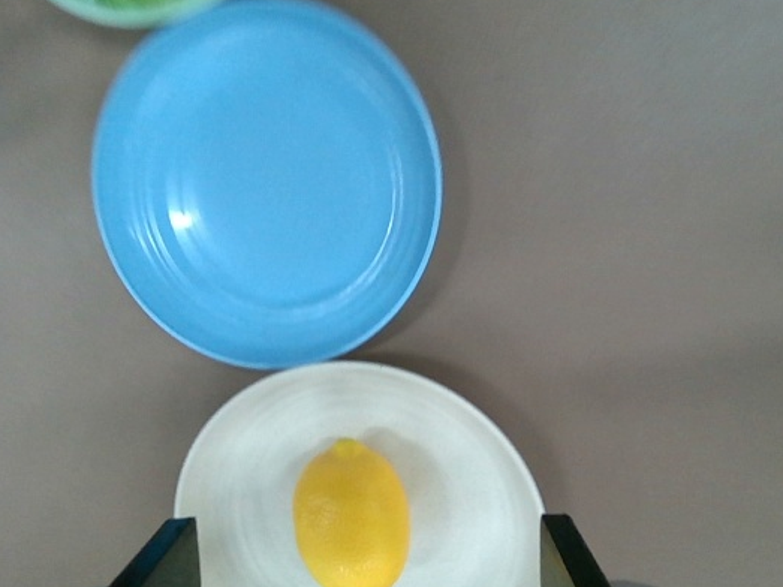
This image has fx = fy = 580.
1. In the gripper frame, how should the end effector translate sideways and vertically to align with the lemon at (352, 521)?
Left: 1.6cm / down: 6.1cm
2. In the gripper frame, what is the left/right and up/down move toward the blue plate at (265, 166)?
Left: 6.9cm / up: 12.4cm
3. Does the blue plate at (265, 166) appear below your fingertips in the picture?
No
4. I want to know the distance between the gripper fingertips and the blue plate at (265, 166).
23.1cm
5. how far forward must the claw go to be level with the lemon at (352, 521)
12.6cm
